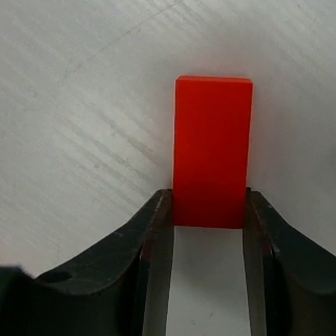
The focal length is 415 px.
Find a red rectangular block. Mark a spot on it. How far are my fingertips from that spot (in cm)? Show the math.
Where the fingertips would meet: at (207, 200), depth ≈ 14.9 cm
Red rectangular block: at (212, 149), depth ≈ 13.4 cm
Ahead = object depth − fingertip depth = 13.4 − 14.9 = -1.5 cm
Right of the fingertips ≈ 0.2 cm
Down from the fingertips ≈ -1.8 cm
Straight-line distance = √(ahead² + right² + down²) = √((-1.5)² + 0.2² + (-1.8)²) = 2.4 cm
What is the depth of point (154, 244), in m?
0.095
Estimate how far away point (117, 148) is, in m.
0.149
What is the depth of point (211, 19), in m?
0.138
